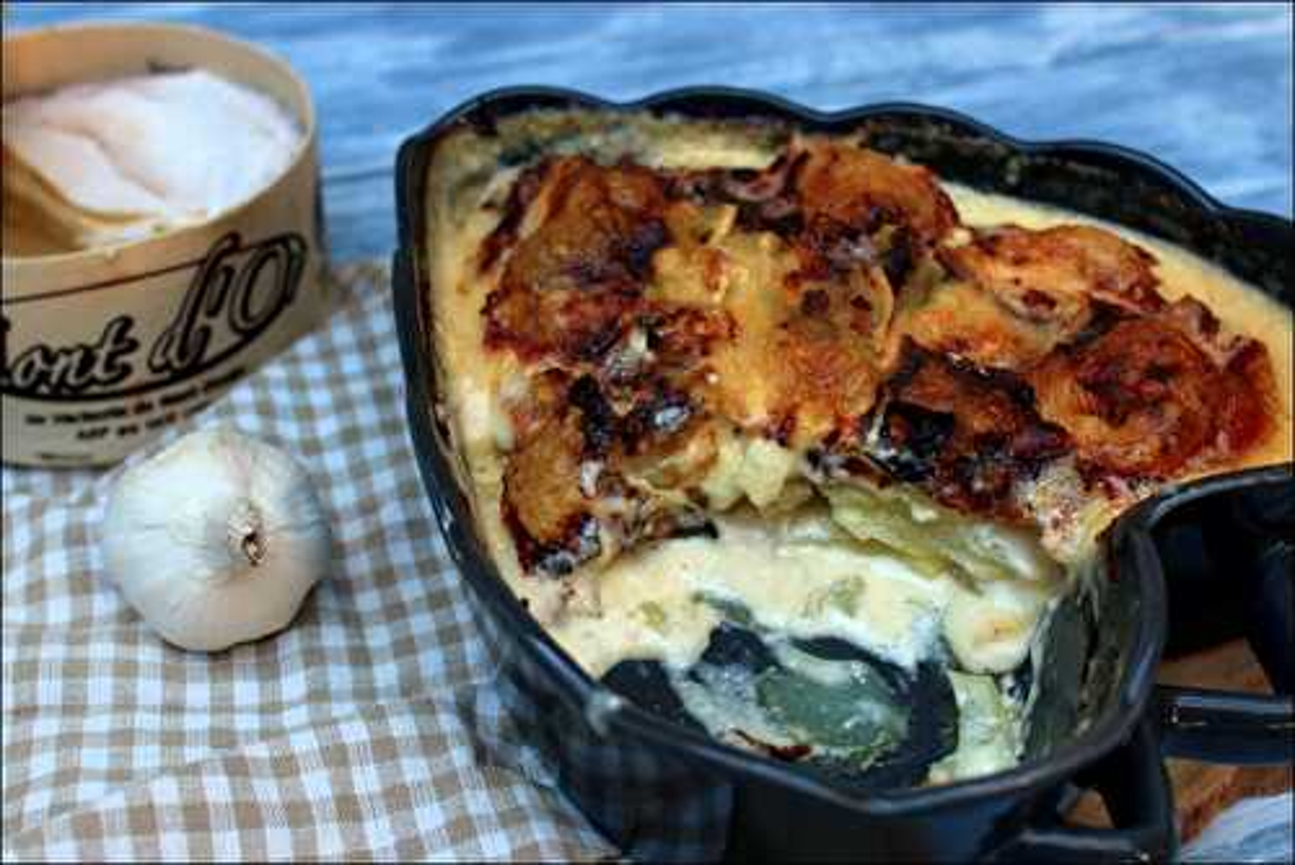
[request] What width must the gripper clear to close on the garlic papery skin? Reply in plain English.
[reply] Around 5.5 cm across.
